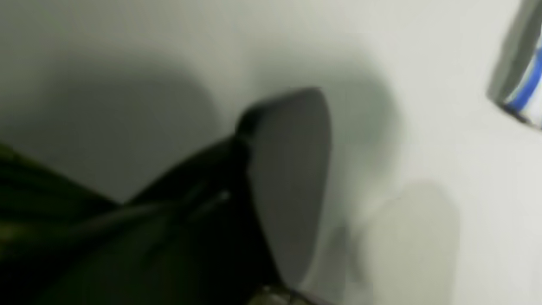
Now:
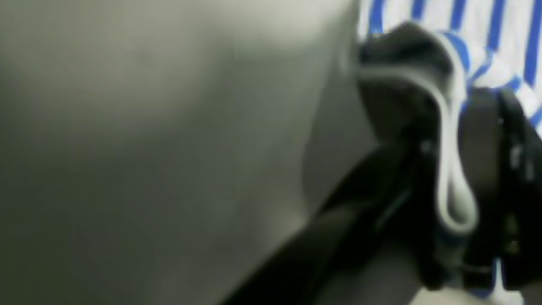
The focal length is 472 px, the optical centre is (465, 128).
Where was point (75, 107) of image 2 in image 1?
out of view
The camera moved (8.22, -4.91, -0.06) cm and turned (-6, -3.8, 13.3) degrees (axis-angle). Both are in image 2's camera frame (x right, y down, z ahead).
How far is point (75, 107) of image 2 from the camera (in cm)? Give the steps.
Same point in image 1: out of view, so can't triangulate
Depth ≈ 18.5 cm
